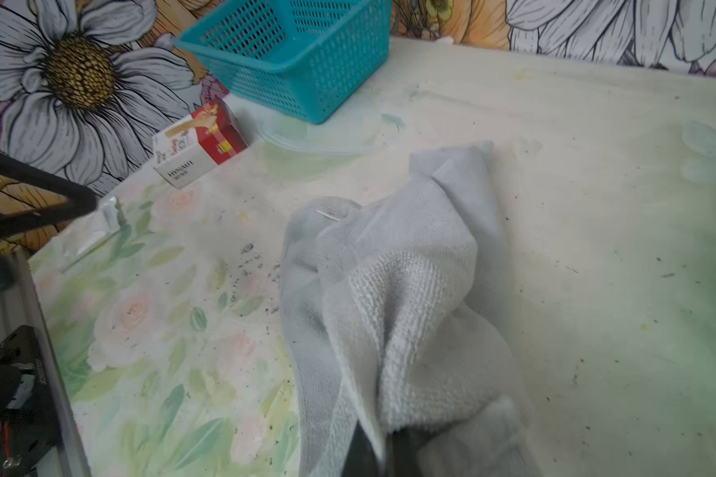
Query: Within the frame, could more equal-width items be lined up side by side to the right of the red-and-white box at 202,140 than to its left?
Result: yes
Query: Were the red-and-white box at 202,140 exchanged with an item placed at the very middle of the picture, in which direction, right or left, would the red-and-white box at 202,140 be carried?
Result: right
